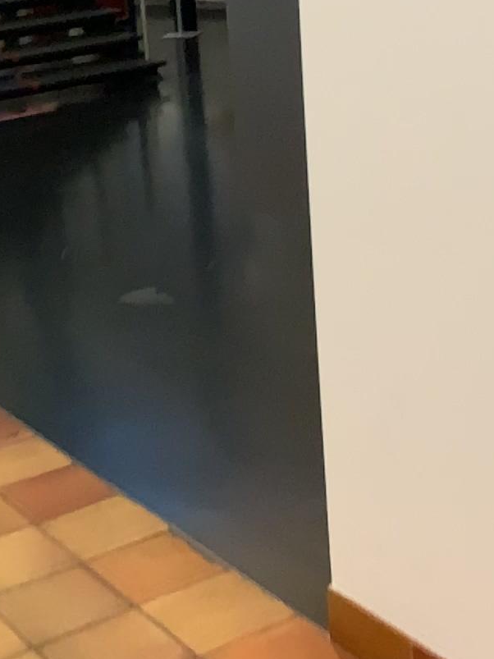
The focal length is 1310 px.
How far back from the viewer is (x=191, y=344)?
4.36 m

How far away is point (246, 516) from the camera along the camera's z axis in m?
3.21

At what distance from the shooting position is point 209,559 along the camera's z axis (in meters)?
3.03

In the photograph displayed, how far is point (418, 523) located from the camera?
2.37 metres

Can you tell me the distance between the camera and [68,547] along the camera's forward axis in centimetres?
313

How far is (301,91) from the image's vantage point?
7.47 feet

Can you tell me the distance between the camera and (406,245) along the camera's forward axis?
2188 mm

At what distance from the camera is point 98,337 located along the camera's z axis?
4.48 m

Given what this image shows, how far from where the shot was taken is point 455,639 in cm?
236
